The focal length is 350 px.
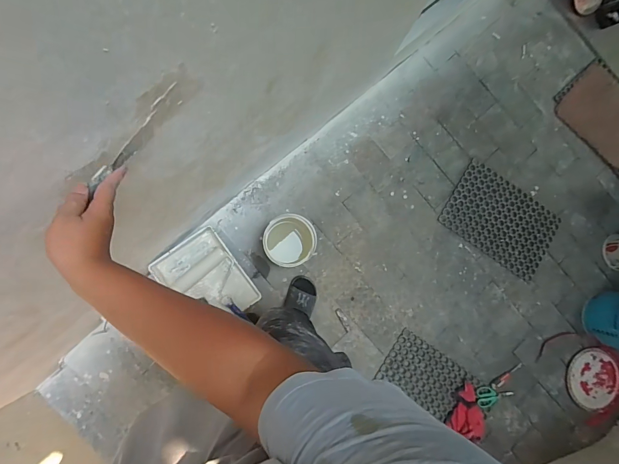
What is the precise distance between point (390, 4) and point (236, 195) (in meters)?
0.840

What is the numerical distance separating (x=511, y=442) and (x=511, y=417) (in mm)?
99

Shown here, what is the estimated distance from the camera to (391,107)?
5.151 ft

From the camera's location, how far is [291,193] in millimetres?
1470

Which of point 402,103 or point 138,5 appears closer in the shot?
point 138,5

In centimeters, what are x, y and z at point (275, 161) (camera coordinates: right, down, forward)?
(-14.1, -29.0, 143.7)

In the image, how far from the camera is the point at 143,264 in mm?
1197

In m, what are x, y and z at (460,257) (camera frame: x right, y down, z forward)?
(0.688, 0.118, 1.582)

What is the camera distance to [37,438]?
182.2 centimetres

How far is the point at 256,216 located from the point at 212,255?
24.1cm

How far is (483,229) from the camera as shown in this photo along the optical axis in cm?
161.2

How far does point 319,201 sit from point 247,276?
1.443ft

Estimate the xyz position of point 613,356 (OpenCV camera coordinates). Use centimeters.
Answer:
(139.1, 57.2, 158.9)

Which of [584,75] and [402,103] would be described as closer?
[402,103]

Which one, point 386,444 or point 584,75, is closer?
point 386,444

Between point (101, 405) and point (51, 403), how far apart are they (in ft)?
0.810

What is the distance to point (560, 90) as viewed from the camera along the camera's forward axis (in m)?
1.664

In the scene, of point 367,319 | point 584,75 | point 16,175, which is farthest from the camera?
point 584,75

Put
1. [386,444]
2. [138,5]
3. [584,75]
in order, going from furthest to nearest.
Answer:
[584,75]
[138,5]
[386,444]

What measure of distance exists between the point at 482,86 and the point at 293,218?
1.106m

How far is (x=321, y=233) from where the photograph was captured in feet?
4.872

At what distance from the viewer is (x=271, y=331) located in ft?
2.515

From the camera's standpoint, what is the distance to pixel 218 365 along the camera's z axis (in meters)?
0.375
